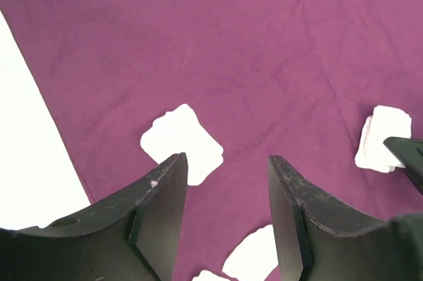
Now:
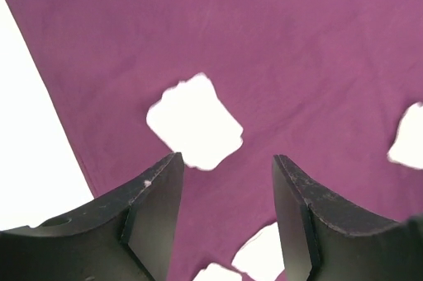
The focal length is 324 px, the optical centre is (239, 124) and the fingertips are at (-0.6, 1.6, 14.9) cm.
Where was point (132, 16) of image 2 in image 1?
[125, 59]
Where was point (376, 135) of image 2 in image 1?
[341, 147]
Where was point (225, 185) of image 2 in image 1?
[211, 199]
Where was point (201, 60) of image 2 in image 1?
[184, 92]
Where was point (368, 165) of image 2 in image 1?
[337, 174]
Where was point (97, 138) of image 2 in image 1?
[98, 162]
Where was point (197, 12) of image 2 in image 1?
[179, 53]
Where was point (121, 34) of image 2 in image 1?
[117, 74]
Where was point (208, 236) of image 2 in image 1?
[199, 245]
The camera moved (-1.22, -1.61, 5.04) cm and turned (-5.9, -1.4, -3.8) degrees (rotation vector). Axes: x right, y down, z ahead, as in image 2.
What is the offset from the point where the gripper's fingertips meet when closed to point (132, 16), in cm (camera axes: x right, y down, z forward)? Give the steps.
Match in image 1: (125, 59)
Lens distortion: small
With the camera's turn undone = (125, 59) rotated by (5.9, 1.4, 3.8) degrees = (137, 17)
Parallax in x = 137 - 132 = 5 px, too small to triangulate
Estimated depth ~ 27.0 cm
Right of the camera ~ -9.0 cm
Down from the camera ~ -9.2 cm
Offset = (right, down, depth) - fingertips = (-9.0, -9.2, 27.0) - (-0.6, 1.6, 14.9) = (-8.4, -10.8, 12.1) cm
Between the fingers? no
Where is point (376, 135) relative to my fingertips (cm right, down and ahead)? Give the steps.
Match in image 1: (341, 147)
Lens distortion: small
With the camera's turn undone = (341, 147) rotated by (5.9, 1.4, 3.8) degrees = (349, 121)
Parallax in x = 349 - 376 = -27 px
Pixels from centre = 349 - 239 = 110 px
Depth = (focal length * move right - pixels from centre * move ahead) / parallax = (324 * (-1.22) - 110 * 5.04) / (-27) = (-395.28 - 554.4) / (-27) = -949.68 / (-27) = 35.2 cm
Right of the camera = (x - centre x) * depth / focal length = (376 - 239) * 35.2 / 324 = 14.9 cm
Down from the camera = (y - centre y) * depth / focal length = (135 - 124) * 35.2 / 324 = 1.2 cm
Offset = (right, down, depth) - fingertips = (14.9, 1.2, 35.2) - (-0.6, 1.6, 14.9) = (15.5, -0.4, 20.3) cm
Between the fingers? no
